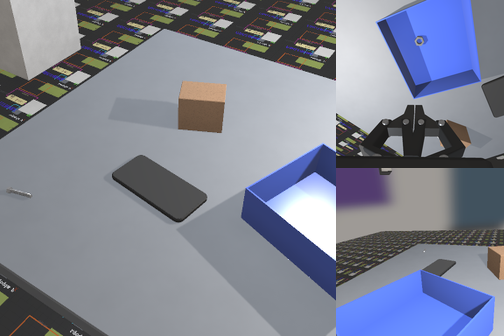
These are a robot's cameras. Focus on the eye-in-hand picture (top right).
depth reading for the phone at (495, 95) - 15.1 inches
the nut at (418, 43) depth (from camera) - 12.1 inches
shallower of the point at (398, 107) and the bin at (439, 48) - the bin at (439, 48)
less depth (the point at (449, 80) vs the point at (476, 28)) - the point at (476, 28)
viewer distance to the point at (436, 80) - 14.3 inches
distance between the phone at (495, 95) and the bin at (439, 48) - 8.6 inches
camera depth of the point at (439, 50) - 12.6 inches
